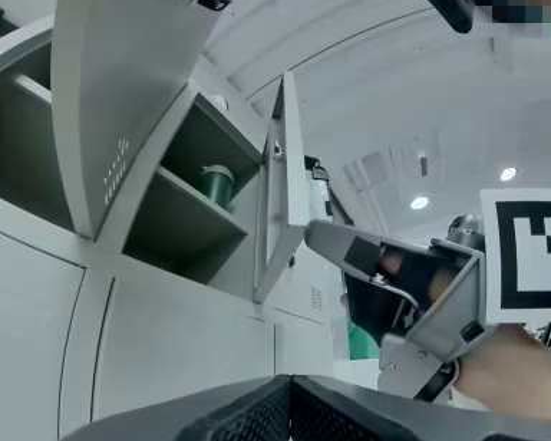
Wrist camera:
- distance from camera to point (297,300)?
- 20 in.
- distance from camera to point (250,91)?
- 59 in.
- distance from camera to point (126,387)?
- 6 in.
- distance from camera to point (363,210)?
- 209 in.
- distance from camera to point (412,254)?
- 4 in.
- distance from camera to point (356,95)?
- 58 in.
